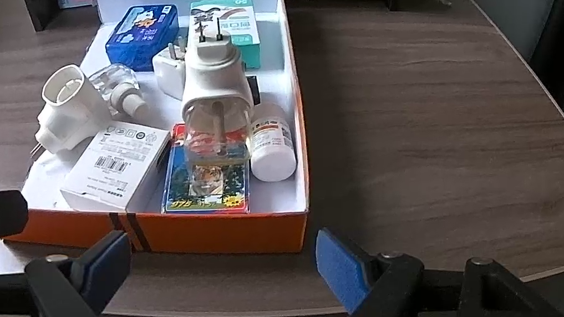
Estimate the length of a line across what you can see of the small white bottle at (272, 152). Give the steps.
Physical size ~ 6.3 cm
Opposite edges: (269, 102), (275, 182)
Size in the image = sqrt((275 - 269)**2 + (182 - 102)**2) = 80 px
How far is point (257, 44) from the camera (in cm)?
38.5
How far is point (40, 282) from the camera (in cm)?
7.8
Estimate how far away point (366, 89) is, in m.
0.377
